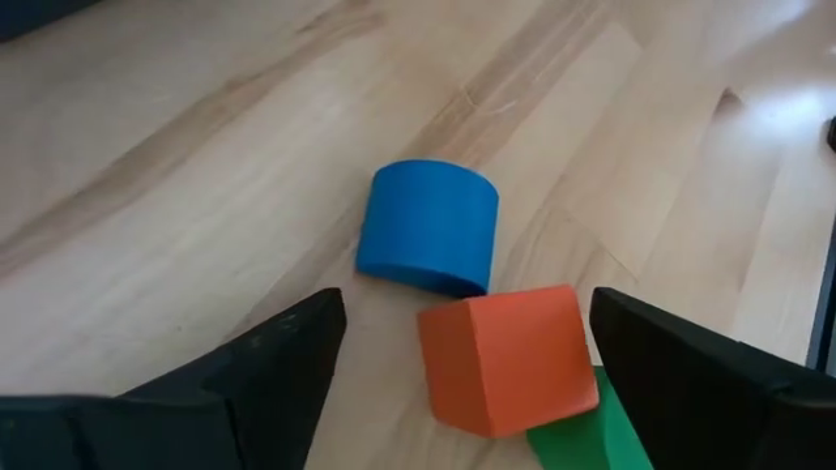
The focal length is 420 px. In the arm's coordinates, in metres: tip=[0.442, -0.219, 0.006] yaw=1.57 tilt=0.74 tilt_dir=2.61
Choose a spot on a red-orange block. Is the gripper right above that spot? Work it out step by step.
Red-orange block: pixel (503, 340)
Spot straight below the gripper: (460, 312)
Error right in the picture ≈ -0.001 m
Error up in the picture ≈ -0.008 m
Picture right, in the arm's axes = (cos(yaw), sin(yaw)) = (cos(1.57), sin(1.57)) = (0.001, 1.000)
Picture up, in the arm's axes = (-sin(yaw), cos(yaw)) = (-1.000, 0.001)
Move = error right · picture right + error up · picture up = -0.001 · (0.001, 1.000) + (-0.008) · (-1.000, 0.001) = (0.008, -0.001) m
New position = tip + move = (0.442, -0.219) + (0.008, -0.001) = (0.450, -0.220) m
Length of the move = √(0.008² + (-0.001)²) = 0.008 m
Lined up (within 0.02 m)? 0.008 < 0.02, so yes
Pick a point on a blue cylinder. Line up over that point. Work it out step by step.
Blue cylinder: pixel (425, 250)
Spot straight below the gripper: (460, 312)
Error right in the picture ≈ -0.015 m
Error up in the picture ≈ 0.013 m
Picture right, in the arm's axes = (cos(yaw), sin(yaw)) = (cos(1.57), sin(1.57)) = (0.001, 1.000)
Picture up, in the arm's axes = (-sin(yaw), cos(yaw)) = (-1.000, 0.001)
Move = error right · picture right + error up · picture up = -0.015 · (0.001, 1.000) + 0.013 · (-1.000, 0.001) = (-0.013, -0.015) m
New position = tip + move = (0.442, -0.219) + (-0.013, -0.015) = (0.429, -0.234) m
Length of the move = √((-0.013)² + (-0.015)²) = 0.01985 m
Lined up to begin with (within 0.02 m)? 0.01985 < 0.02, so yes
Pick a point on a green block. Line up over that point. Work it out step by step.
Green block: pixel (591, 441)
Spot straight below the gripper: (460, 312)
Error right in the picture ≈ 0.026 m
Error up in the picture ≈ -0.031 m
Picture right, in the arm's axes = (cos(yaw), sin(yaw)) = (cos(1.57), sin(1.57)) = (0.001, 1.000)
Picture up, in the arm's axes = (-sin(yaw), cos(yaw)) = (-1.000, 0.001)
Move = error right · picture right + error up · picture up = 0.026 · (0.001, 1.000) + (-0.031) · (-1.000, 0.001) = (0.031, 0.026) m
New position = tip + move = (0.442, -0.219) + (0.031, 0.026) = (0.473, -0.193) m
Length of the move = √(0.031² + 0.026²) = 0.040 m
Lined up to begin with (within 0.02 m)? 0.040 ≥ 0.02, so no
